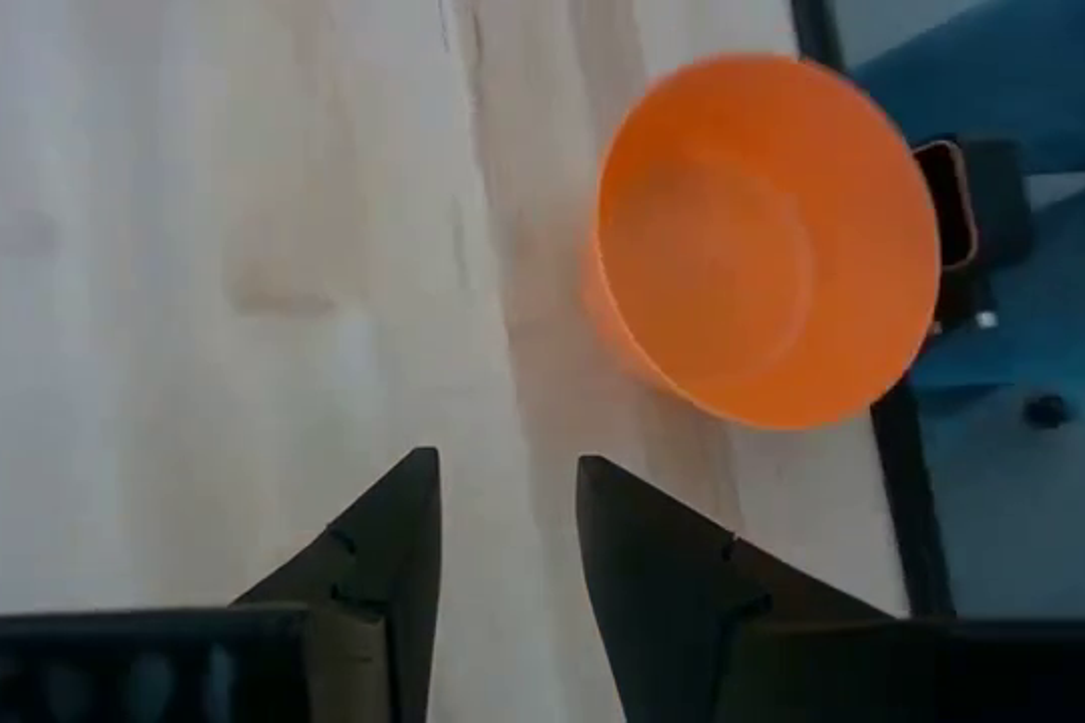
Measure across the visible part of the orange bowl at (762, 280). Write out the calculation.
Physical size ≈ 11.2 cm
Edge pixels: (597, 218), (939, 263)
Size in pixels = √((939 − 597)² + (263 − 218)²) = 345 px
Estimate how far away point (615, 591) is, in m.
0.087
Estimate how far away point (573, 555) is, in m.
0.226
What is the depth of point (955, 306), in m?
0.224
